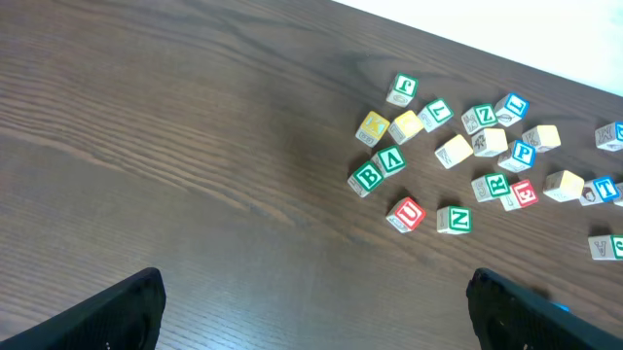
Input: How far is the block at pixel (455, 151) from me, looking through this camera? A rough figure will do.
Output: Roughly 41 centimetres from the viewpoint.
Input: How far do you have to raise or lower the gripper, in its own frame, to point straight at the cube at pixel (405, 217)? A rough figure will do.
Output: It's 14 centimetres down.
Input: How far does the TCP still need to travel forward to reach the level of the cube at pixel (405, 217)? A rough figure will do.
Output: About 25 centimetres.
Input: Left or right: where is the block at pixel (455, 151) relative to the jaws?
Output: Right, that's it.
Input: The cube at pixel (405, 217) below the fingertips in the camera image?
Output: No.
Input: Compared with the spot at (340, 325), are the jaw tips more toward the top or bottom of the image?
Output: The jaw tips are closer to the top edge than the spot at (340, 325).
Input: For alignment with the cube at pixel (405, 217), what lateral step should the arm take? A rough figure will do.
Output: Should be 11 centimetres to the right.
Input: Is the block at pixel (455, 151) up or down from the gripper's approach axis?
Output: It's down.
